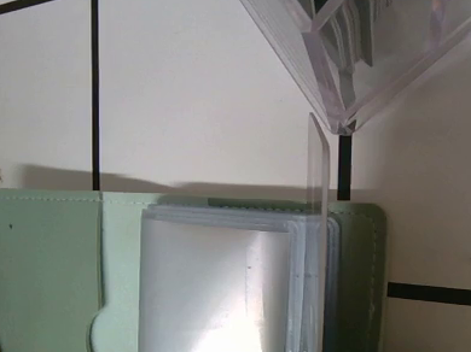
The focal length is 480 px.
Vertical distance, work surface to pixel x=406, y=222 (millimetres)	0
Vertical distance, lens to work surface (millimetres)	123
